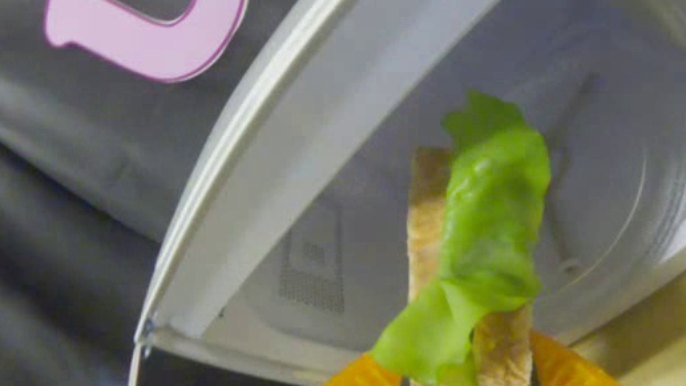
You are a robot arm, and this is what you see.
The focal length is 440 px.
**distance from camera to the green lettuce leaf at [477, 253]? Give it in mm. Tell me briefly.**
Somewhere near 109 mm.

**Would you say point [444, 228] is behind point [146, 322], depth-wise, from the camera's view?**
no

**Please report how much more distance separates the camera from point [535, 340] than from point [592, 385]. Give it in mm. Tell me briefly.**
Estimated 28 mm.

**Can you estimate how far the green lettuce leaf at [477, 253] is from point [475, 230]? Give it in mm. Tell me briefly.**
Roughly 8 mm in a straight line.

